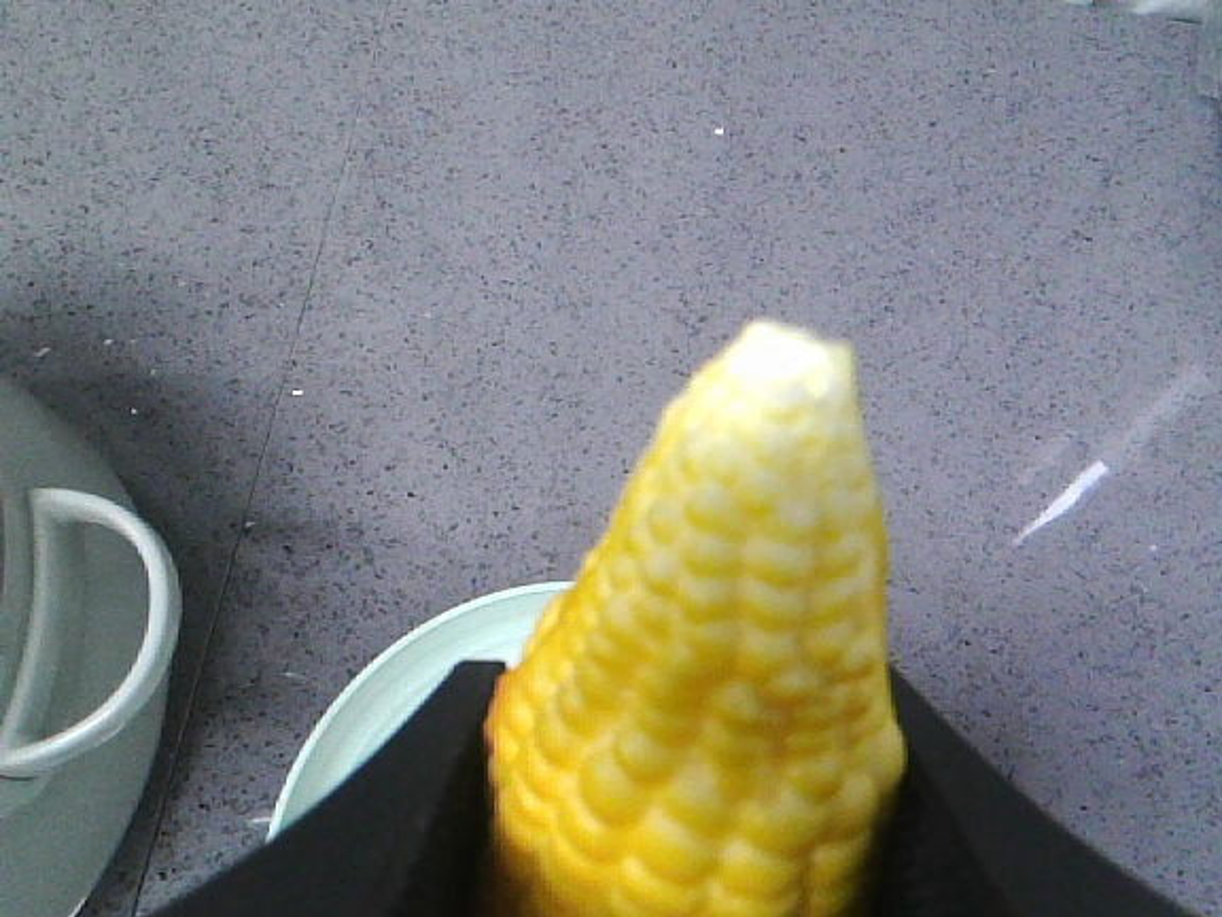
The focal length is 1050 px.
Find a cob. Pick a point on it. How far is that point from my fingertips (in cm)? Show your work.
Where the fingertips would meet: pixel (675, 739), depth ≈ 12.0 cm
Cob: pixel (694, 741), depth ≈ 8.5 cm
Forward = object depth - fingertip depth = 8.5 - 12.0 = -3.5 cm
Right of the fingertips ≈ 0.2 cm
Down from the fingertips ≈ -0.9 cm
Straight-line distance = sqrt(forward^2 + right^2 + down^2) = sqrt((-3.5)^2 + 0.2^2 + (-0.9)^2) = 3.6 cm
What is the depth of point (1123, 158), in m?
0.513
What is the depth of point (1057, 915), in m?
0.071
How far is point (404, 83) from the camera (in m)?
0.493
